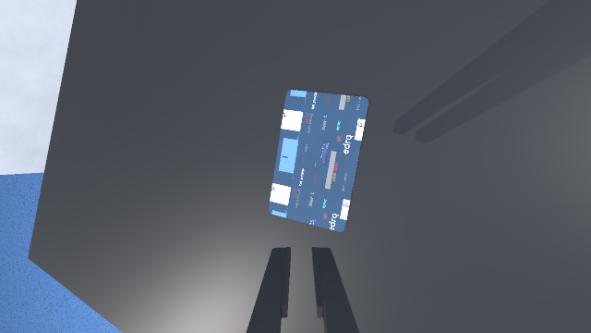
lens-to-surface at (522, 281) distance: 13.3 cm
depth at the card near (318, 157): 16.3 cm
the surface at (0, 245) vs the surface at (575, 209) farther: the surface at (0, 245)
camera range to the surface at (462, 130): 13.8 cm
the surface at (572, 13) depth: 12.1 cm
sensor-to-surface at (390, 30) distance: 14.7 cm
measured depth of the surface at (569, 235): 12.6 cm
